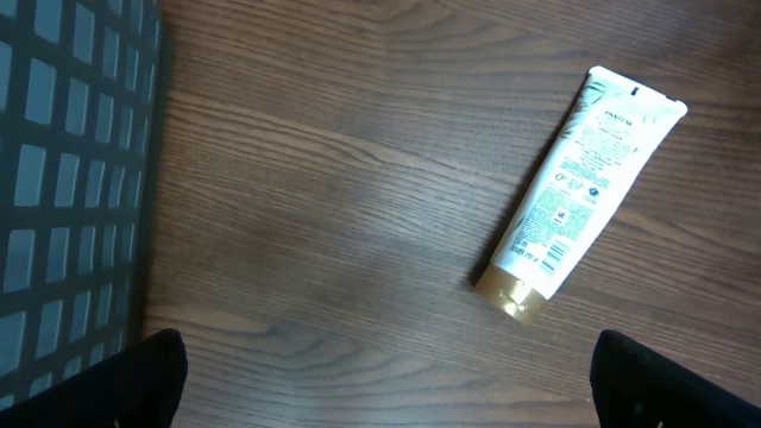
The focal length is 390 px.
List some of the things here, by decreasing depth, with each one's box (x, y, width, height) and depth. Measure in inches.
- white tube: [476, 67, 211, 256], 11.3 in
- gray plastic basket: [0, 0, 171, 409], 7.6 in

